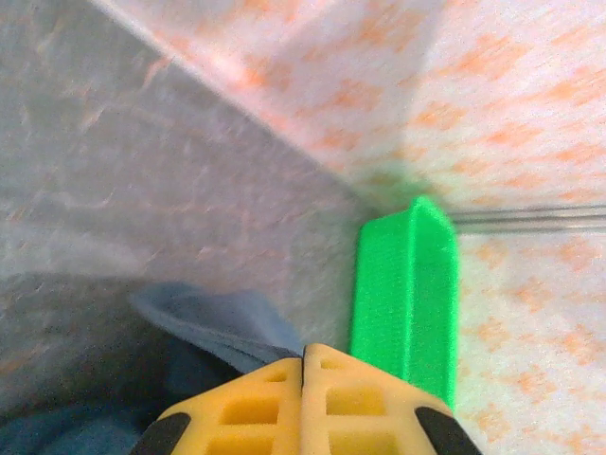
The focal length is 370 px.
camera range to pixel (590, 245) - 23.2 inches
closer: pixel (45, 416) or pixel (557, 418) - Pixel (45, 416)
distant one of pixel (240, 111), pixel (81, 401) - Pixel (240, 111)
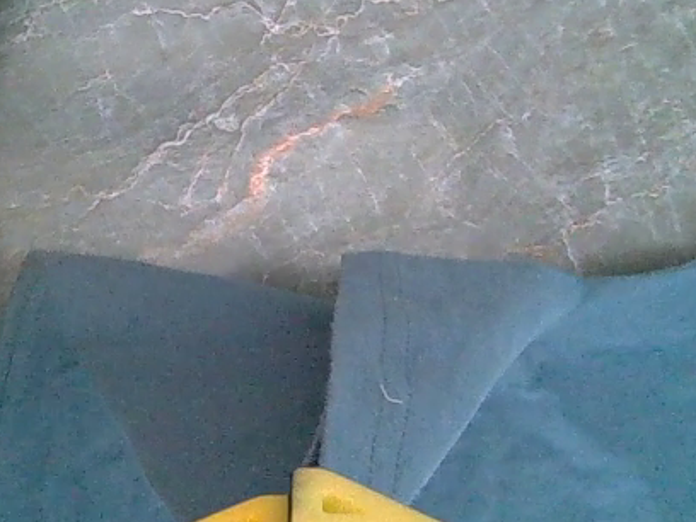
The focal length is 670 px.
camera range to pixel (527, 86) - 13.2 inches
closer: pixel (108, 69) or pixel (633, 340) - Pixel (108, 69)
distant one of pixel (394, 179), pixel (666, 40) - Pixel (666, 40)
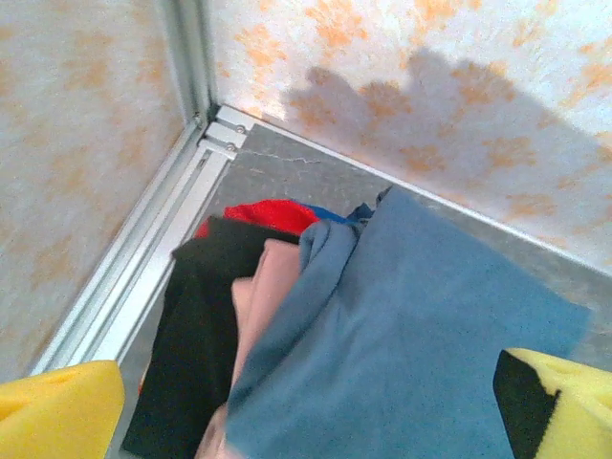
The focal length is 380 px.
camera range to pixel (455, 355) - 10.2 inches
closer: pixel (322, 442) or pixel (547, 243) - Pixel (322, 442)
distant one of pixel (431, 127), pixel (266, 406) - Pixel (431, 127)
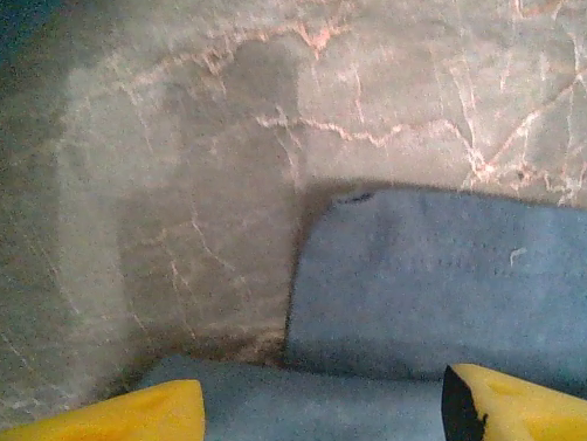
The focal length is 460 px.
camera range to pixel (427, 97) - 4.3 inches
